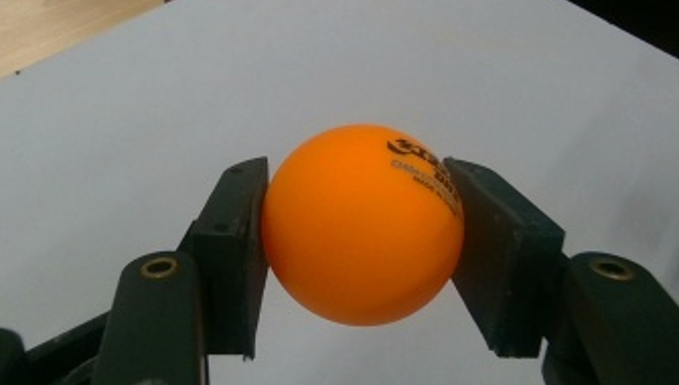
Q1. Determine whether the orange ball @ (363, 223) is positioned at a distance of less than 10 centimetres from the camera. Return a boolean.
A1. True

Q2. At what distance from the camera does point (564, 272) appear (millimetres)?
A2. 75

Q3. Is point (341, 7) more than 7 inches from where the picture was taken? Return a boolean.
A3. True

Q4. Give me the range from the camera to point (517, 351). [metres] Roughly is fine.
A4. 0.08

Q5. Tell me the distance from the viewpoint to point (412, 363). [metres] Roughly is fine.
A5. 0.21

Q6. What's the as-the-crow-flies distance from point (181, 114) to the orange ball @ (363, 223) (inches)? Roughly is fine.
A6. 8

